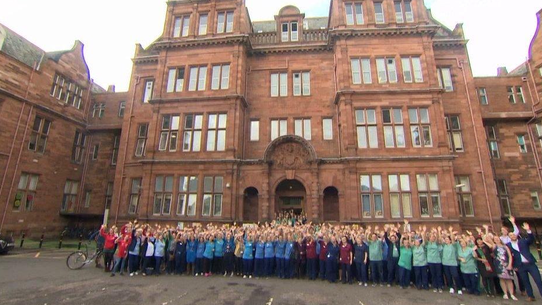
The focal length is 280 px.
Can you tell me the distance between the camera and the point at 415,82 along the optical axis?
71.4 ft

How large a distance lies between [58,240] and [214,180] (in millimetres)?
16217

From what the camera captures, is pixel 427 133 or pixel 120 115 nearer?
pixel 427 133

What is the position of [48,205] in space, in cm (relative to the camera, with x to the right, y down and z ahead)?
(-2017, 478, 2504)

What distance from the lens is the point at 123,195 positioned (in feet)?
78.0

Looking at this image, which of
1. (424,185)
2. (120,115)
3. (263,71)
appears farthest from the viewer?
(120,115)

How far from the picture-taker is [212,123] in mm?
22620

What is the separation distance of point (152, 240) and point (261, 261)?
16.5 ft

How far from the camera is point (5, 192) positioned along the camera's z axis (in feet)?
71.4

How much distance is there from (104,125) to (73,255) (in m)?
19.1

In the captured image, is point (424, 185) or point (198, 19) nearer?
point (424, 185)

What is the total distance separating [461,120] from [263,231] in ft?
66.3

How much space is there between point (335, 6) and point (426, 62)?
874cm

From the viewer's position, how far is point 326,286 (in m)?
10.7

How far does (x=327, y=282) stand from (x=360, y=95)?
14885mm

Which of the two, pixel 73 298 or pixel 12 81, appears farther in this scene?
pixel 12 81

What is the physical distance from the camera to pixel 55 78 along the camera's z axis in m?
26.5

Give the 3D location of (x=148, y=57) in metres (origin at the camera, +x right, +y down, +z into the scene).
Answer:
(-11.95, -9.20, 26.88)

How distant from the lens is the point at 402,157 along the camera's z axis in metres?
20.1

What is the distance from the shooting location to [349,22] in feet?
77.4

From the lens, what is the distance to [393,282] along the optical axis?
11.3 m

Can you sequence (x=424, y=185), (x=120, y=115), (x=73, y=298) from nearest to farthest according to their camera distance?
(x=73, y=298) → (x=424, y=185) → (x=120, y=115)

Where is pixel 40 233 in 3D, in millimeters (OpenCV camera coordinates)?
(-20209, 7037, 24207)
